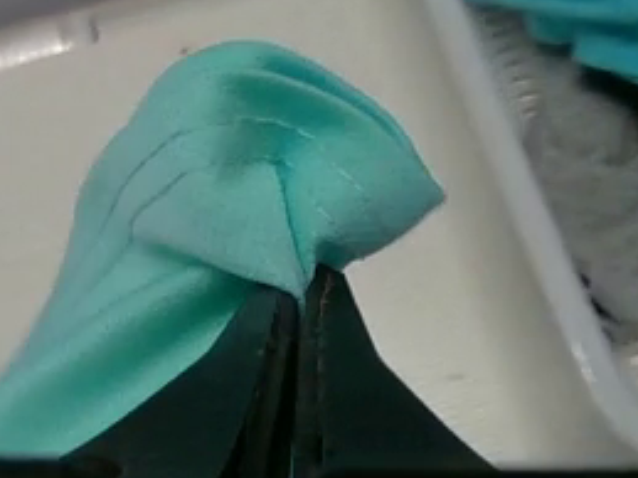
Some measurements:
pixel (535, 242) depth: 0.356 metres
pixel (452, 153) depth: 0.484 metres
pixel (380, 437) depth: 0.085 metres
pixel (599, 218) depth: 0.419 metres
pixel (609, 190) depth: 0.421 metres
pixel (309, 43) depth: 0.515 metres
